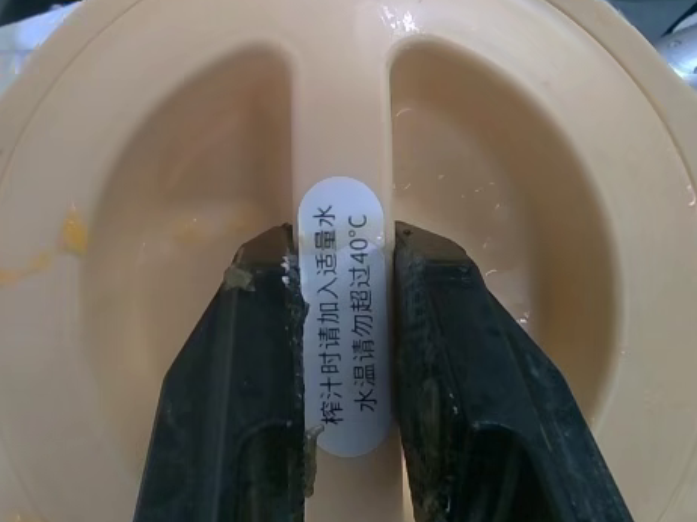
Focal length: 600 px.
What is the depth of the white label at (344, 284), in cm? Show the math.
Real size ≈ 4.0 cm
Edge pixels: (341, 176), (350, 455)
Size in the image = √((350 - 341)² + (455 - 176)²) = 279 px
Distance = focal length × real size / size in the image = 600 × 4.0 / 279 = 8.6 cm
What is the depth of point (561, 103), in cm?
10.3
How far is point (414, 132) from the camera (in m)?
0.115
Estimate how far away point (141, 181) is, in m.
0.106
